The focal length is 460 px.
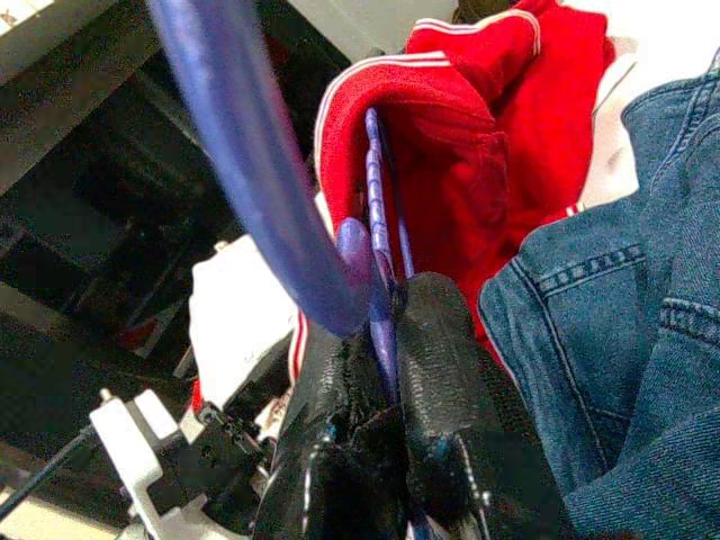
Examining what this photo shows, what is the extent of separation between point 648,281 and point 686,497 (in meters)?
0.105

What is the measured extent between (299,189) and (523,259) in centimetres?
21.8

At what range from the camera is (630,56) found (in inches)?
16.07

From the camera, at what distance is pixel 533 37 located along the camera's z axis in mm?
374

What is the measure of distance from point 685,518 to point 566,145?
0.938ft

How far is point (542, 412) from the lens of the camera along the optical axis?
0.202 meters

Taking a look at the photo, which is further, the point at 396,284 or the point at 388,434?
the point at 396,284

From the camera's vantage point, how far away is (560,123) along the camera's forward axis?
356 mm

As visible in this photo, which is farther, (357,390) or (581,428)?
(581,428)

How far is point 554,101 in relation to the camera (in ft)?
1.209

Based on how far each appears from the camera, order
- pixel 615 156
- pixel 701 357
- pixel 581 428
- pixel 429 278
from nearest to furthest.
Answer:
pixel 429 278 < pixel 701 357 < pixel 581 428 < pixel 615 156

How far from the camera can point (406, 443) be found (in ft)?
0.215

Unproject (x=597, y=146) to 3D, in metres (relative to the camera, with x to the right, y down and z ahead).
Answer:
(0.185, -0.093, 0.354)

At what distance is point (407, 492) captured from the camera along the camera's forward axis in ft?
0.208

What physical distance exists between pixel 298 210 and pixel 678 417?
0.479ft

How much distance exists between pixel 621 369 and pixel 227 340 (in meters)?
0.275

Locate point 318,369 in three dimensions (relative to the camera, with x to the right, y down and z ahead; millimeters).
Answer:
(-6, 15, 66)

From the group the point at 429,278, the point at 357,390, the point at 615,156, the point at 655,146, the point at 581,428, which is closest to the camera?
the point at 357,390

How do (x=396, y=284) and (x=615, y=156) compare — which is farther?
(x=615, y=156)

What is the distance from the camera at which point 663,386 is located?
0.147 meters

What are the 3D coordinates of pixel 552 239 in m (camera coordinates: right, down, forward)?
(0.104, -0.014, 0.246)

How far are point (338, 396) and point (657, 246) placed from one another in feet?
0.640

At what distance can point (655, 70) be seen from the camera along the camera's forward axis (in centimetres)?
37.7
